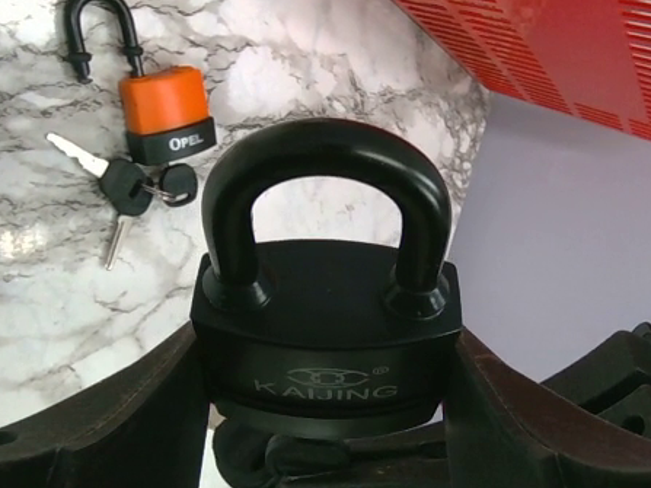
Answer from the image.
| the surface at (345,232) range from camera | 19.7 inches. |
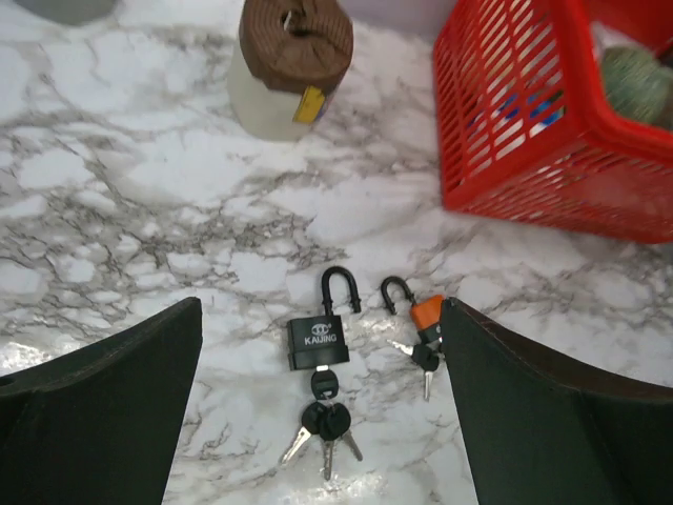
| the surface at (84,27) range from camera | 16.5 inches. |
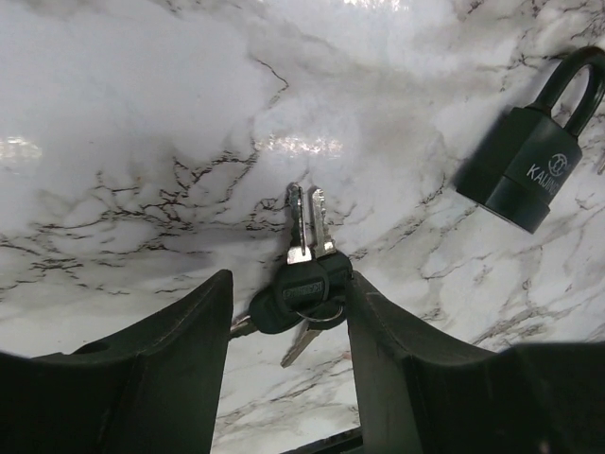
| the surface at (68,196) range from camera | 4.8 inches. |
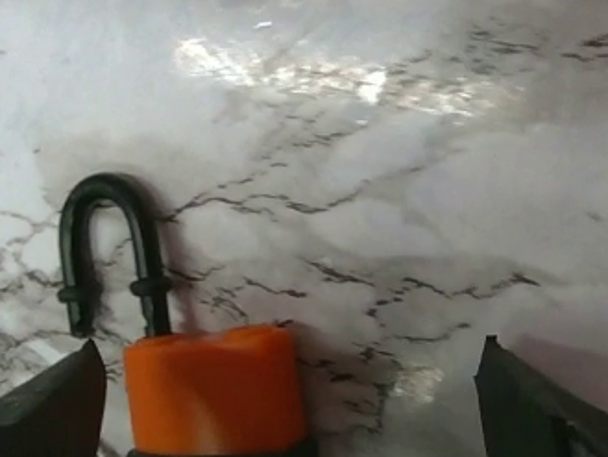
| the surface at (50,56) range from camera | 7.5 inches. |
